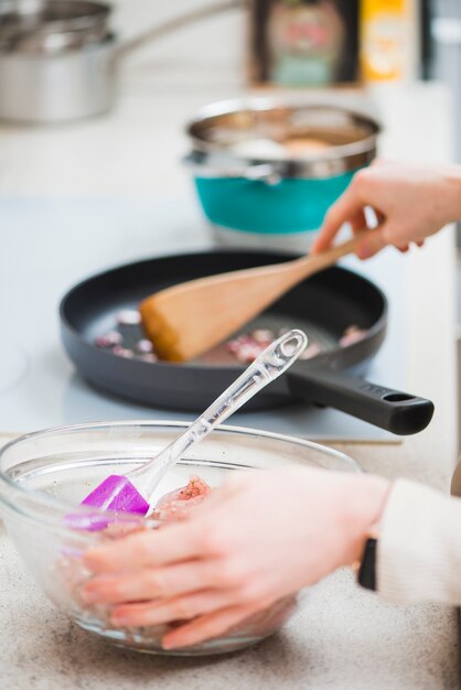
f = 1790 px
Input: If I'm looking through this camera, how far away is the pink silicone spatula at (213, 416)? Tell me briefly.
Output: About 1.20 m from the camera.
